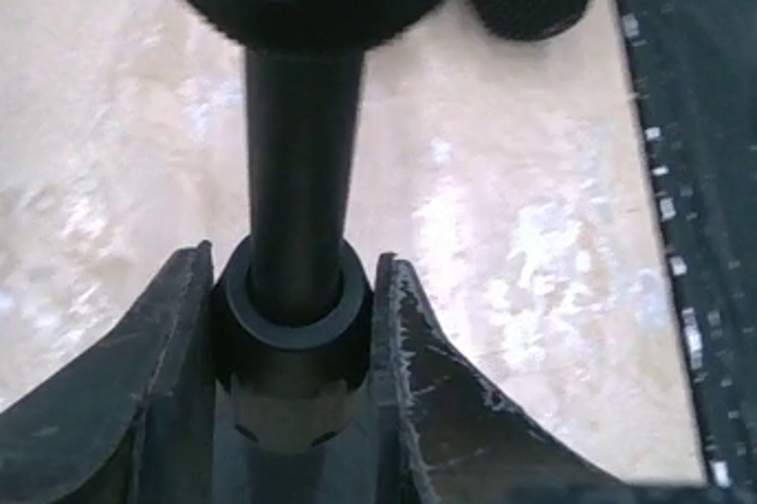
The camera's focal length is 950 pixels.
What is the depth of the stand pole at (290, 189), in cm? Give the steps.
Physical size ≈ 1.1 cm
Edges: (249, 189), (348, 189)
Apparent size = 348 − 249 = 99 px
Distance from the camera = focal length × physical size / apparent size = 950 × 1.1 / 99 = 10.6 cm
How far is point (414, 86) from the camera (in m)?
0.32
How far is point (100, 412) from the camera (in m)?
0.08
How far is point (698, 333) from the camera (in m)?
0.29
